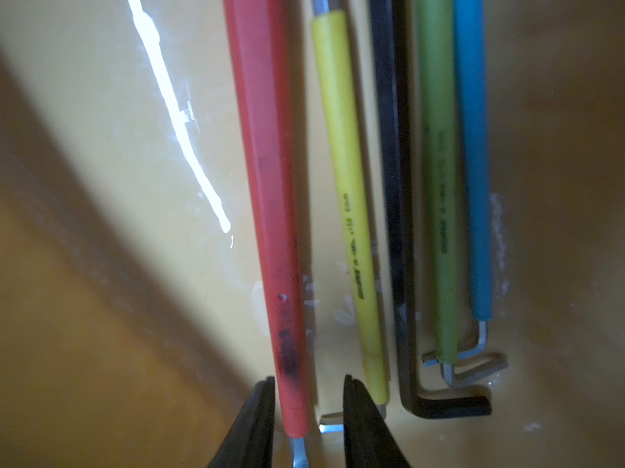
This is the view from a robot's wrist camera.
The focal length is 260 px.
In the comparison between the spot at x=454, y=151 and the spot at x=330, y=381, the closer to the camera is the spot at x=454, y=151.
Measured from the camera, the spot at x=193, y=302 is 4.0 inches away.
The camera's distance to the spot at x=316, y=213 comes out to 3.3 inches.
